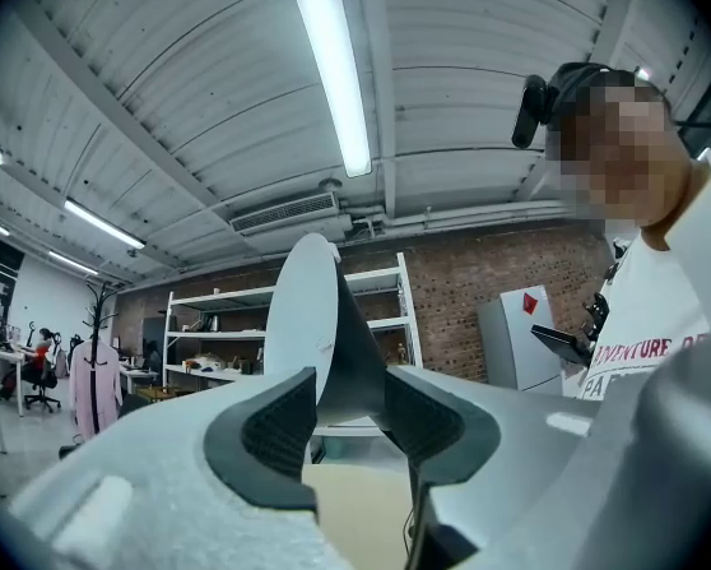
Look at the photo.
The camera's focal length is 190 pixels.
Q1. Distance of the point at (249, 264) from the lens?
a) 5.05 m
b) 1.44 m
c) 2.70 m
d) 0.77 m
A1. c

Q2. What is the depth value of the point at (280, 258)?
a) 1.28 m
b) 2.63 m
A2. b

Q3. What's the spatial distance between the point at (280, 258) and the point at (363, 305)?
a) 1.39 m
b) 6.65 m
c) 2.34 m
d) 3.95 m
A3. a

